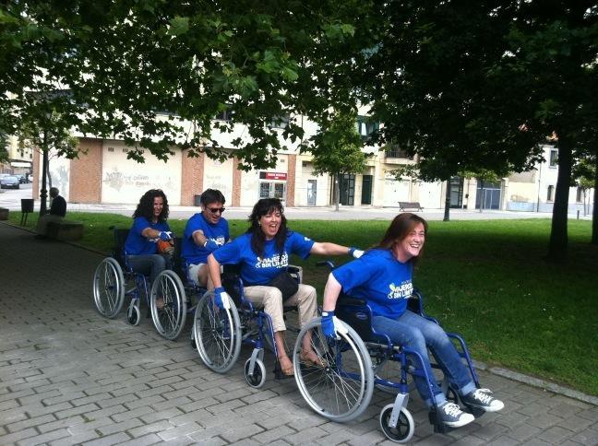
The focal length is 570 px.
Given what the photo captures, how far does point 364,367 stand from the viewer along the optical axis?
12.2 feet

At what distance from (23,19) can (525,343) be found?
6859 millimetres

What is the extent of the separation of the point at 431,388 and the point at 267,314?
4.90 ft

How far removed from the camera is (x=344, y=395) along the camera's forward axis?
406 centimetres

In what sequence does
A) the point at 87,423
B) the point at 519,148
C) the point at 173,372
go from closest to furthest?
the point at 87,423 < the point at 173,372 < the point at 519,148

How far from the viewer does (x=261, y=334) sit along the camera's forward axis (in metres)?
4.65

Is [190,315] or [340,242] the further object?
[340,242]

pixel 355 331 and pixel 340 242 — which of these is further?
pixel 340 242

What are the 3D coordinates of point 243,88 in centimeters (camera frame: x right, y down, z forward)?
(-57, -138, 586)

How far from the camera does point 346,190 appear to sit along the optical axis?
151 feet

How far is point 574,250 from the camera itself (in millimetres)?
14516

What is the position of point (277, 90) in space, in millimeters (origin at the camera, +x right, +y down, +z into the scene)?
(-304, -1856, 7992)

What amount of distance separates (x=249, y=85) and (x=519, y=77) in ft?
12.8

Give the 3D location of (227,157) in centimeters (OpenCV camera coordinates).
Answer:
(-171, -158, 1362)

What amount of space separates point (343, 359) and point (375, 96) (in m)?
7.18

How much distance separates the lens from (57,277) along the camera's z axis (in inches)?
372

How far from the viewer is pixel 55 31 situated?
6.77 metres

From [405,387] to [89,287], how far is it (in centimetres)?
623

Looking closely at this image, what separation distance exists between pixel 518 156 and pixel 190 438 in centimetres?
969

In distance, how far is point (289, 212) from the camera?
34.1 meters

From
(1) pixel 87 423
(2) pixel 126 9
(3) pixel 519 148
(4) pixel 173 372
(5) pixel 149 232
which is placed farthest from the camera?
(3) pixel 519 148

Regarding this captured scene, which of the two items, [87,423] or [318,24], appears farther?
[318,24]

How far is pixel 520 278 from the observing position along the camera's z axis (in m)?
9.58
